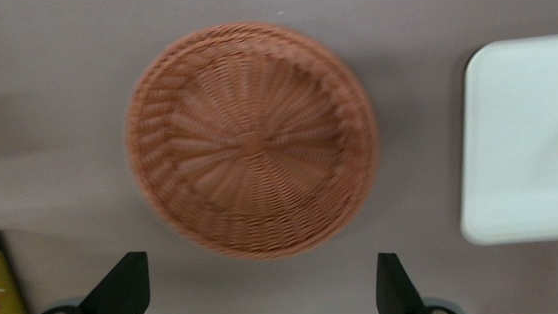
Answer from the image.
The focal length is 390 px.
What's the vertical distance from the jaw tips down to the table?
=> The drop is 333 mm.
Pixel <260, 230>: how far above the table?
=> Its height is 27 mm.
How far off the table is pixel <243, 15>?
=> Its height is 0 mm.
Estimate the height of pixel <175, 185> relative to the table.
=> It's 22 mm up.
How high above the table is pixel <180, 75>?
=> Its height is 28 mm.
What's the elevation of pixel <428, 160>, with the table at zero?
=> Its height is 0 mm.
